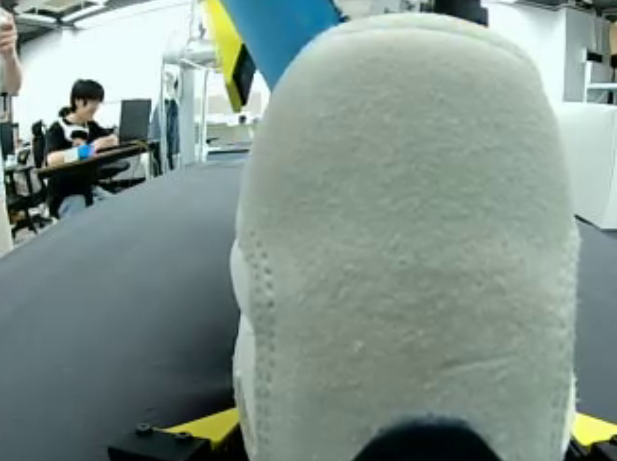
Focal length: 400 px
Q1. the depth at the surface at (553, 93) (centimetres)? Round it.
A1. approx. 396 centimetres

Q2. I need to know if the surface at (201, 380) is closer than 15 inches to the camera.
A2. yes

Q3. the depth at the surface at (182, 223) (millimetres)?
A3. approx. 417 millimetres

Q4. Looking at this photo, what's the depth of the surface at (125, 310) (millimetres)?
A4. approx. 232 millimetres

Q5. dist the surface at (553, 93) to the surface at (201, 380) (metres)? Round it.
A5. approx. 5.12 metres

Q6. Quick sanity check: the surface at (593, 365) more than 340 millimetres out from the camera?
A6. no

